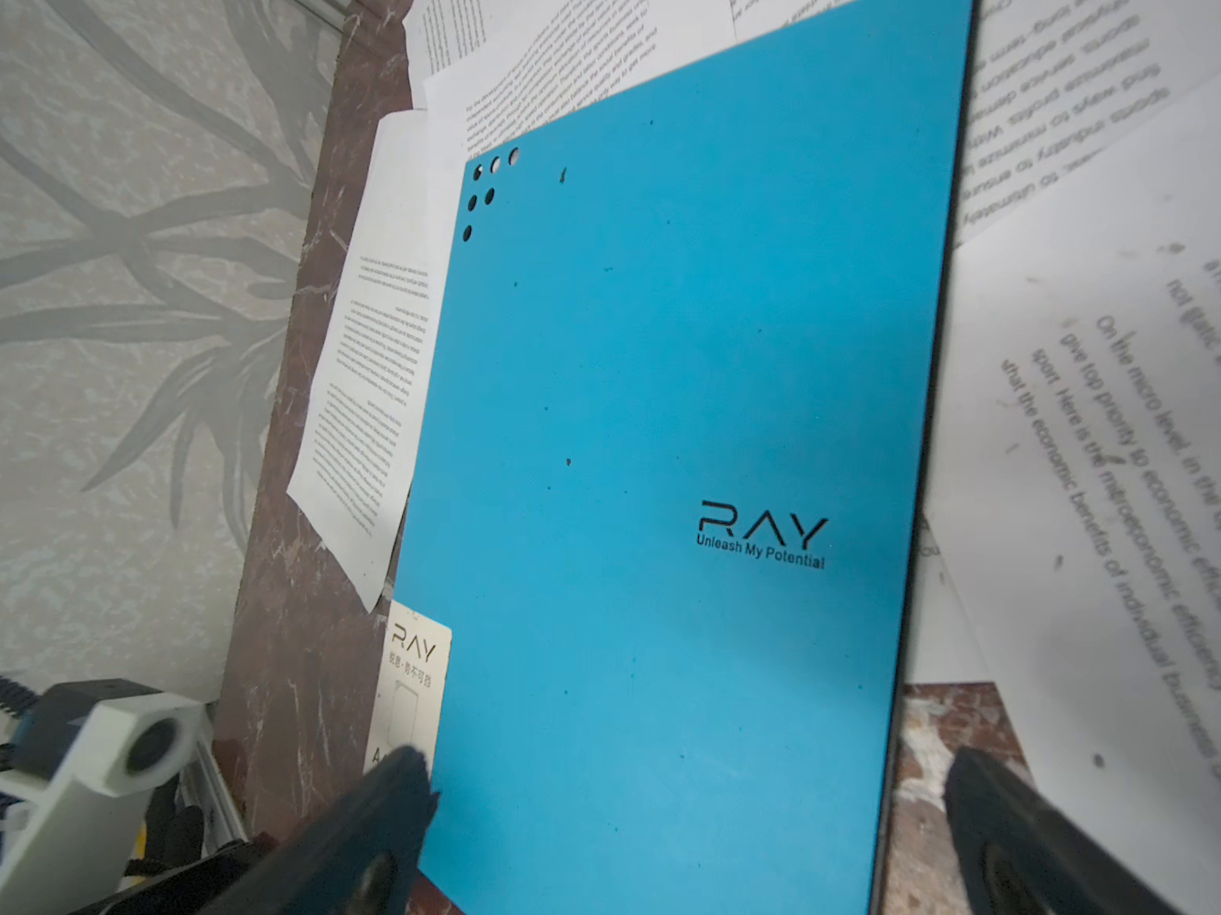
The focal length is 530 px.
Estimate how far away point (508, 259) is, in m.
0.24
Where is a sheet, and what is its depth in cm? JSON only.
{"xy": [355, 462], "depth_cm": 36.4}
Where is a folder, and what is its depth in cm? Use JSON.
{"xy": [657, 547], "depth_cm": 17.4}
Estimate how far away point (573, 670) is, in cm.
18.7
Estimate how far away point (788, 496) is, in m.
0.15
